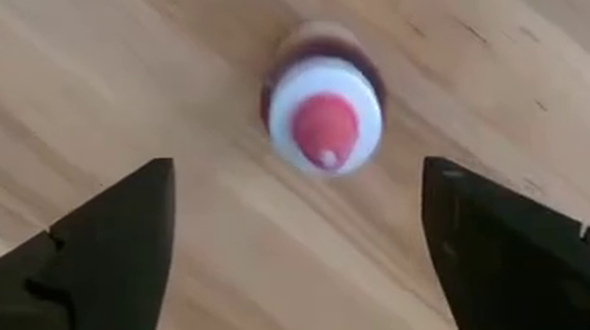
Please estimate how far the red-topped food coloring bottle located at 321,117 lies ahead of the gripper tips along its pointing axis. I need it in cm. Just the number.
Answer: 1.9
